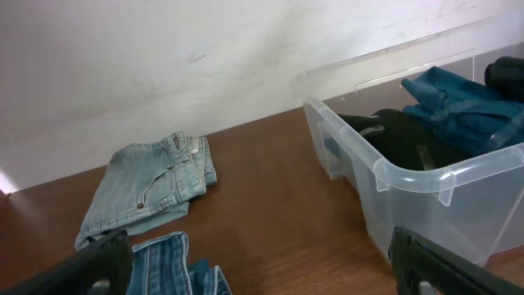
Question: For the fingers to point straight at the black garment at (504, 70), how much horizontal and vertical travel is needed? Use centimetres.
Answer: 28.1 cm right, then 1.8 cm up

Question: Q: how far are the fingertips from the jeans at (160, 173)? Use centimetres.
Answer: 41.6 cm

Question: In order to align with the teal garment at (472, 119), should the arm translate left or right?
Answer: right

Question: How much does the wrist need to advance for the fingertips to be even with the black garment at (504, 70)? Use centimetres.
Answer: 24.4 cm

Question: Compute the distance along the gripper's forward axis from the finger tips to the teal garment at (472, 119). Use centimetres.
Answer: 20.3 cm

